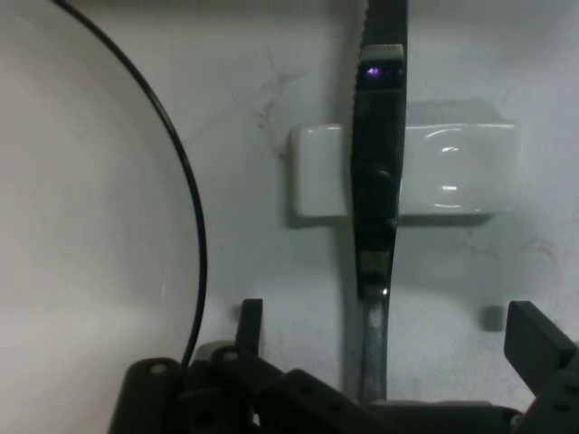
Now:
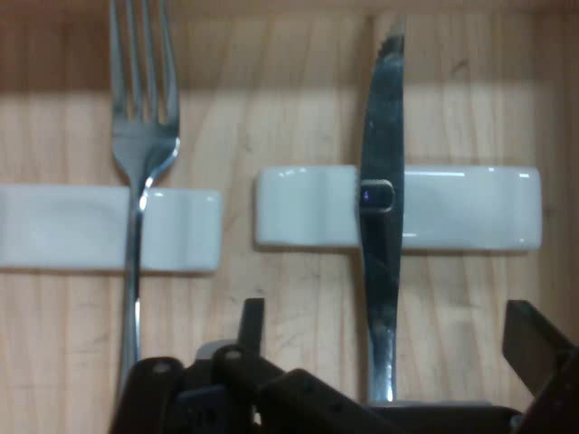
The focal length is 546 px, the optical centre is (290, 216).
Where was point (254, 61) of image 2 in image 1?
out of view
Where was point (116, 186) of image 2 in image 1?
out of view
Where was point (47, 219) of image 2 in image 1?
out of view
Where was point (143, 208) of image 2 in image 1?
out of view
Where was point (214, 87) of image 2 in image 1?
out of view
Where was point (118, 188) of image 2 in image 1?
out of view
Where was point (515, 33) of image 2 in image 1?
out of view
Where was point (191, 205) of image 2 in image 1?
out of view
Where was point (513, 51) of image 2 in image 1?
out of view
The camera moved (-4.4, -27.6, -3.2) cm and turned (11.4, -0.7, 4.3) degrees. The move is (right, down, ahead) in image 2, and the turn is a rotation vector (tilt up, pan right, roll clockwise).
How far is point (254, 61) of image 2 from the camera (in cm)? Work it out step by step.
In image 1: out of view, so can't triangulate
Depth ≈ 23.9 cm
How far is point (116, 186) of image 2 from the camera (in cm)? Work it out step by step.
In image 1: out of view, so can't triangulate
Depth ≈ 23.1 cm
